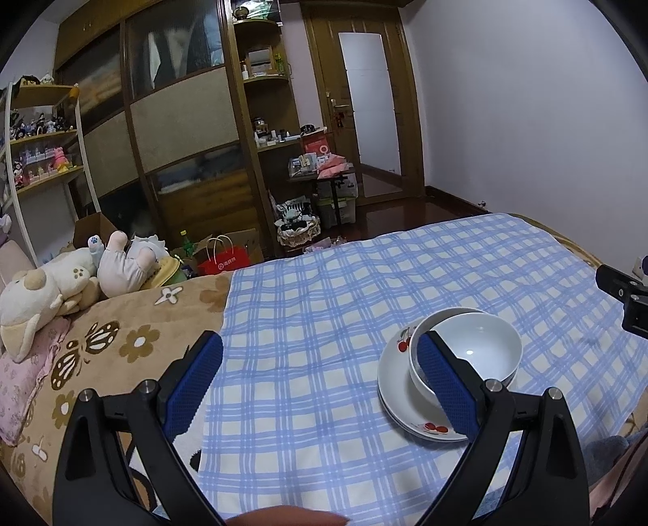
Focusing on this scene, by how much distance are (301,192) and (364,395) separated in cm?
160.5

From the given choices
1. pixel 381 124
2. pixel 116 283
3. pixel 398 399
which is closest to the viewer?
pixel 398 399

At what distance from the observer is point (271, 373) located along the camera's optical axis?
0.340 metres

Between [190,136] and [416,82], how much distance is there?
1.993 metres

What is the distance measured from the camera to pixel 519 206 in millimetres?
1227

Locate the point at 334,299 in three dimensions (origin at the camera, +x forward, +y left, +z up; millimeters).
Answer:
(473, -25, -67)

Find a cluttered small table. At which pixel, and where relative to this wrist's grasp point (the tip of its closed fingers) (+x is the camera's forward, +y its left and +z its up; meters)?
[320,170], offset (1.171, 0.002, 0.545)

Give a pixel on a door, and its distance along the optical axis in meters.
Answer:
(369, 109), 1.876 meters

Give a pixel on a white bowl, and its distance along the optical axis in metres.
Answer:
(478, 348), 0.243 metres

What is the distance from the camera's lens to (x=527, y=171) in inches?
42.28

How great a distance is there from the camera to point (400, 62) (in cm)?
162.0

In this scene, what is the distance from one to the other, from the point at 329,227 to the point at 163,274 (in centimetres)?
121.3

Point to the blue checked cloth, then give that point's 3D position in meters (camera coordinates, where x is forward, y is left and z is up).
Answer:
[324,308], at (0.457, -0.007, -0.081)

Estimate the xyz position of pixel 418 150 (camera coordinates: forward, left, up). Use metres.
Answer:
(2.067, -0.928, 1.073)

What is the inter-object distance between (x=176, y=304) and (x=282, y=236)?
0.961 meters

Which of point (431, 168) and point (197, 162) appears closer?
point (197, 162)

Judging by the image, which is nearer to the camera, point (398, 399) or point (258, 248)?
point (398, 399)

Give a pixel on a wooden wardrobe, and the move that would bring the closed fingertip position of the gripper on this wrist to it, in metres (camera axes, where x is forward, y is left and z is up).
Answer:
(182, 142), offset (1.035, 0.801, 0.742)

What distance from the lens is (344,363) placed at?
338 millimetres

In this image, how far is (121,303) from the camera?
573 millimetres

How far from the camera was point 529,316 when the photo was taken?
12.17 inches

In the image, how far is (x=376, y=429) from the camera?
0.242 metres
